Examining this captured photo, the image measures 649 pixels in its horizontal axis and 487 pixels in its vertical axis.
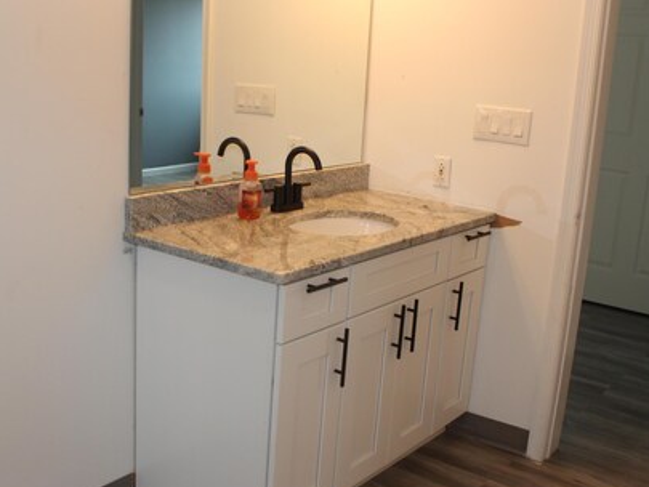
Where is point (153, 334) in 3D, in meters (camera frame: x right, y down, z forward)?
(-0.49, 0.26, 2.34)

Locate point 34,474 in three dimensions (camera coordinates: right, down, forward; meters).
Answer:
(-0.78, 0.62, 2.20)

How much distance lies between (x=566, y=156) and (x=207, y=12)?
124 cm

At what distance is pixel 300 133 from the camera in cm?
301

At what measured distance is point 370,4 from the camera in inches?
120

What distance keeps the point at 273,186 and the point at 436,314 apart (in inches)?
26.9

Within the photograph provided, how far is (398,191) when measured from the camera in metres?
3.13

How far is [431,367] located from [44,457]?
1274mm

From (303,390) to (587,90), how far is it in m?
1.34

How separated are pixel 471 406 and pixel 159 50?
5.63 ft

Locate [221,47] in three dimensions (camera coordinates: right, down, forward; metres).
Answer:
(-0.32, -0.62, 2.64)

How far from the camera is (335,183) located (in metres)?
3.05

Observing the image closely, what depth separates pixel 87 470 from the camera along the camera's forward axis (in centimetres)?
234

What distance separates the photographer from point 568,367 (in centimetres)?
299

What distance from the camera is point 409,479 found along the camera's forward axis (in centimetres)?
278

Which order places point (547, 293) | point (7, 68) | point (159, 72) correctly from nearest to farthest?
point (7, 68) < point (159, 72) < point (547, 293)

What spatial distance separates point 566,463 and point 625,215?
2.19 m

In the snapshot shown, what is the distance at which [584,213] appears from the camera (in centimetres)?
280

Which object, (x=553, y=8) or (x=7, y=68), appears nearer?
(x=7, y=68)

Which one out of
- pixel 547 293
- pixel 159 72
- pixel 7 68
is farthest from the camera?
pixel 547 293

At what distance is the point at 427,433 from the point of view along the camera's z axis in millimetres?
2878

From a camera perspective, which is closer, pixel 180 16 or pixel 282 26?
pixel 180 16

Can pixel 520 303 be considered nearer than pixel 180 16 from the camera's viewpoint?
No
